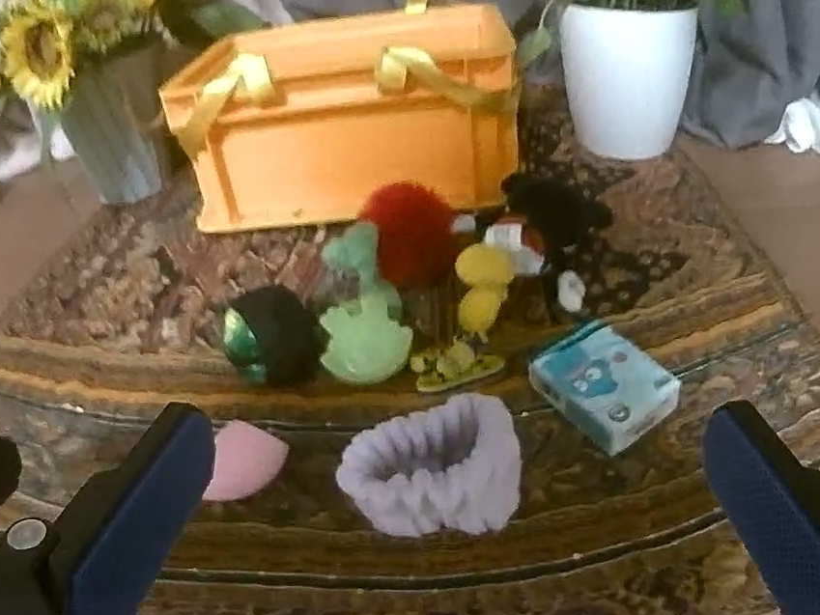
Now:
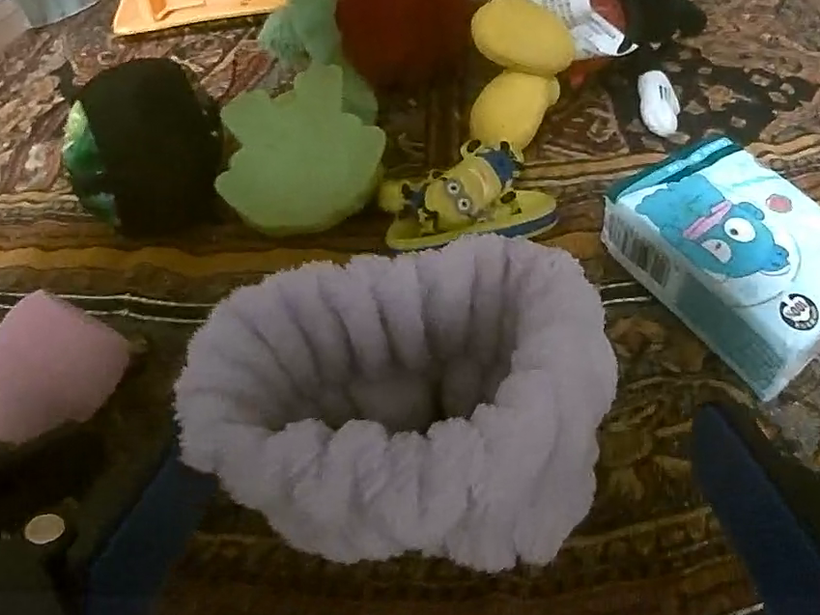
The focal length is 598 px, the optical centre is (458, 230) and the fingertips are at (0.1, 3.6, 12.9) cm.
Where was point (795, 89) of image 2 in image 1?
[670, 262]
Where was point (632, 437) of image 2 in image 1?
[541, 475]
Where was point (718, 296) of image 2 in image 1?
[581, 408]
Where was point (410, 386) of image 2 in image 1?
[434, 459]
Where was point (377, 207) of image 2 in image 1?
[409, 368]
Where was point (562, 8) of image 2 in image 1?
[506, 249]
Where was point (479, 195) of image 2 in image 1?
[464, 363]
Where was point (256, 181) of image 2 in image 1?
[344, 359]
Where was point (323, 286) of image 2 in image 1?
[401, 426]
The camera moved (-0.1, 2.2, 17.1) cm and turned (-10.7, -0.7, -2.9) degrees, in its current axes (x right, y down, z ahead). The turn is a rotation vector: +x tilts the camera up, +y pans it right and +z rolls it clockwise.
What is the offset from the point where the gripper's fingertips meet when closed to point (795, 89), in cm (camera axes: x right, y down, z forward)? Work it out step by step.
In image 1: (670, 262)
Lens distortion: too large to triangulate
Depth by eye ≈ 25.8 cm
Right of the camera ≈ 16.8 cm
Down from the camera ≈ -7.1 cm
Offset = (right, down, depth) − fingertips = (16.8, -7.1, 25.8) − (0.1, 3.6, 12.9) = (16.7, -10.7, 12.9) cm
Between the fingers? no
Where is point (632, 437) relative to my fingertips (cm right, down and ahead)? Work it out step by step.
In image 1: (541, 475)
Lens distortion: large, but it mostly cancels out here
Without the rotation = (541, 475) rotated by (10.7, 0.7, 2.9) degrees = (535, 357)
Parallax in x = 535 − 632 = -97 px
Pixels from centre = 535 − 458 = 77 px
Depth = (focal length × move right − pixels from centre × move ahead) ÷ parallax = (598 × (-0.1) − 77 × 17.1) ÷ (-97) = (-59.8 − 1316.7) ÷ (-97) = -1376.5 ÷ (-97) = 14.2 cm
Right of the camera ≈ 4.5 cm
Down from the camera ≈ 5.3 cm
Offset = (right, down, depth) − fingertips = (4.5, 5.3, 14.2) − (0.1, 3.6, 12.9) = (4.4, 1.7, 1.3) cm
Between the fingers? no
